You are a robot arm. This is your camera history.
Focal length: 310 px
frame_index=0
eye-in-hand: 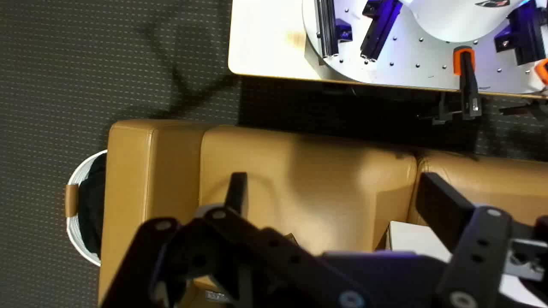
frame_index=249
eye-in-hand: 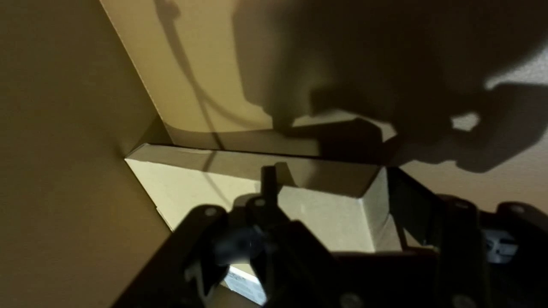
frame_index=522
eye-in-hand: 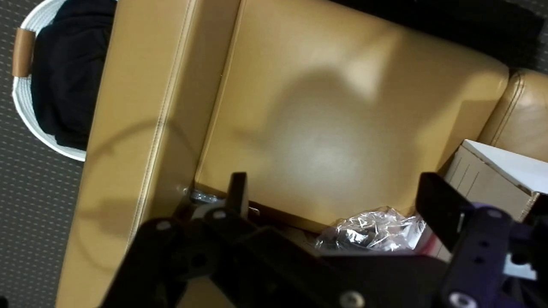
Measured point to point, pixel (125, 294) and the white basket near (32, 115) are 91 cm apart.
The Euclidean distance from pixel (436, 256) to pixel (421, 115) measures 29 cm.
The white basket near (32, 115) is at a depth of 78 cm.
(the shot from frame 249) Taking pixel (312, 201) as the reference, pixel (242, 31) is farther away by 3 cm.
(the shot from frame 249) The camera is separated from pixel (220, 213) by 11 cm.
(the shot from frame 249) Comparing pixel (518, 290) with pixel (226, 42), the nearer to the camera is pixel (518, 290).
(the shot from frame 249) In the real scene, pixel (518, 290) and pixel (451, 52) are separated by 10 cm, point to point.
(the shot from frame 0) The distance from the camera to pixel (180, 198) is 79 cm.
